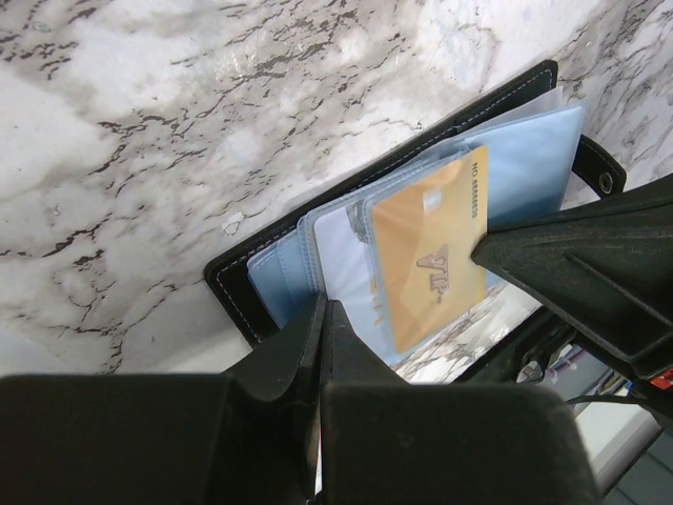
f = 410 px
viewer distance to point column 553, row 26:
6.2 in.
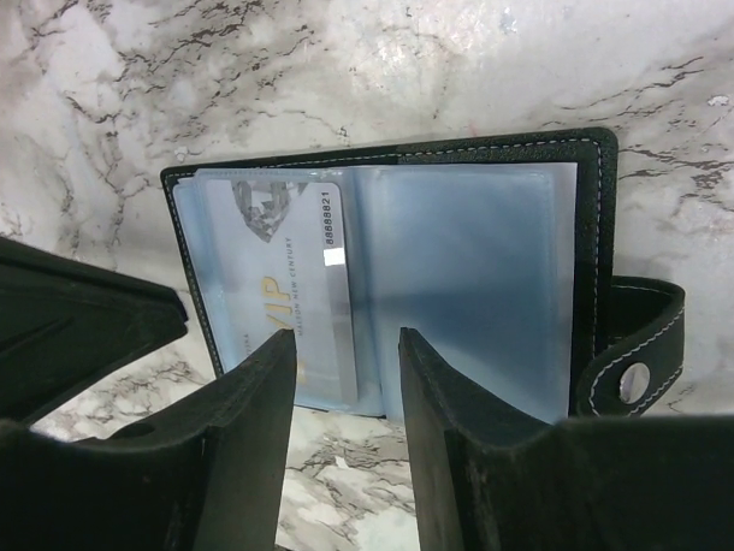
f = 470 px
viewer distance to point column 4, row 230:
10.2 in.
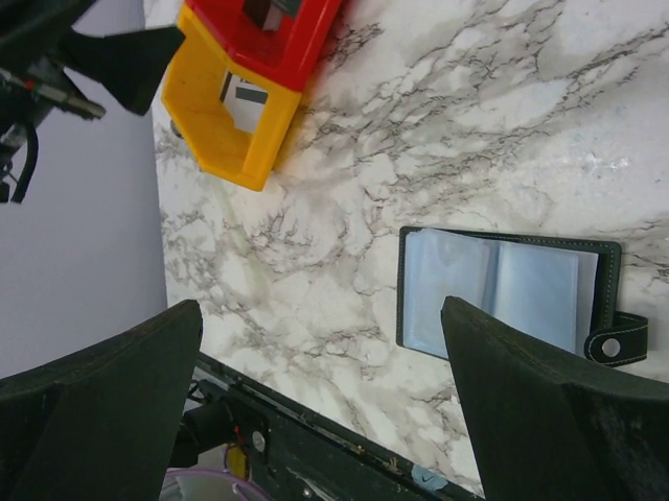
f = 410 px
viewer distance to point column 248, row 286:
21.6 in.
